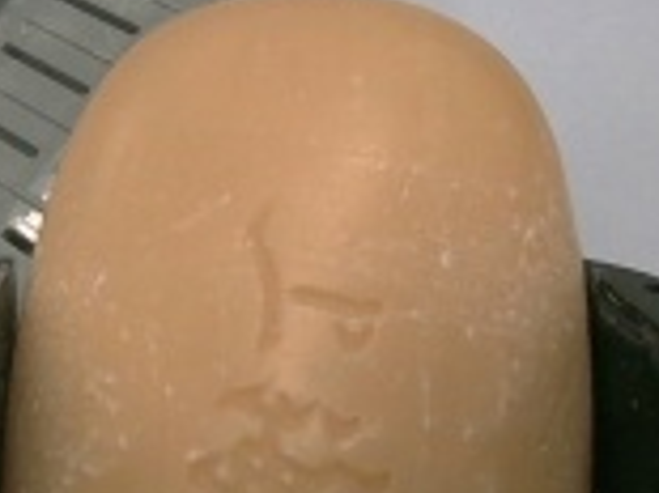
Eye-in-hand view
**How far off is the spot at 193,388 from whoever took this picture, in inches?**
Approximately 3.2 inches.

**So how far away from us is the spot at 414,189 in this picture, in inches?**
Approximately 3.5 inches.

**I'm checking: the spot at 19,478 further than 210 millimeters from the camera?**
No.

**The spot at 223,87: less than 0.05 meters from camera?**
No.

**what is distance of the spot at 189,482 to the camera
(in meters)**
Approximately 0.077 meters.

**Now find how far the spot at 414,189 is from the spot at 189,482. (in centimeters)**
Approximately 3.5 centimeters.

